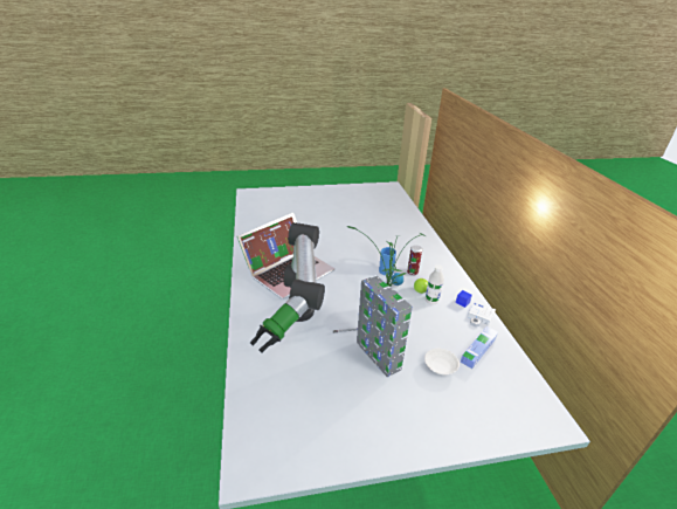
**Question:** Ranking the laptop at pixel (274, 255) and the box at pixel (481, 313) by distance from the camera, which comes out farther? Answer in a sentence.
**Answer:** The laptop is the farther one.

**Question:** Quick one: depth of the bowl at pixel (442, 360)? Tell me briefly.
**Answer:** Roughly 141 cm from the viewpoint.

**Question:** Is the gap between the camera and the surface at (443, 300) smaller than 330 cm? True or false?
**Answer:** true

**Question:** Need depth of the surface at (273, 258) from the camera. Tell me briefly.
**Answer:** About 184 cm from the camera.

